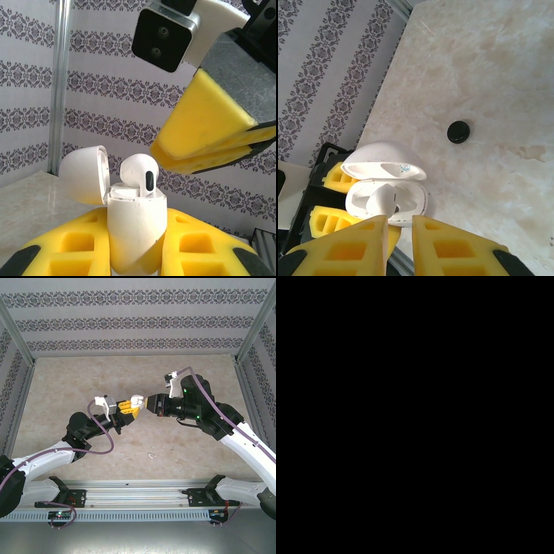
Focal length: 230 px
> Is the surface at (308, 226) or the surface at (403, 162) the nearer one?
From the camera's viewpoint, the closer of the surface at (308, 226) and the surface at (403, 162) is the surface at (403, 162).
> What is the direct line distance between the surface at (505, 60) and the marble tabletop at (502, 69)?
Taking depth into account, the surface at (505, 60) and the marble tabletop at (502, 69) are 2.0 cm apart.
> Find the distance between the surface at (490, 133) and the camera.
In camera coordinates, the surface at (490, 133) has a depth of 44.8 cm.
> whats closer to the camera the surface at (512, 113) or the surface at (344, 56)
The surface at (512, 113) and the surface at (344, 56) differ in depth, and the closer of them is the surface at (512, 113).
> how far between the surface at (403, 162) and the surface at (408, 241)
The 3D distance between the surface at (403, 162) and the surface at (408, 241) comes to 43.1 cm.
> How far does the marble tabletop at (502, 69) lie from the point of view of this shot?
The marble tabletop at (502, 69) has a depth from the camera of 47.7 cm.
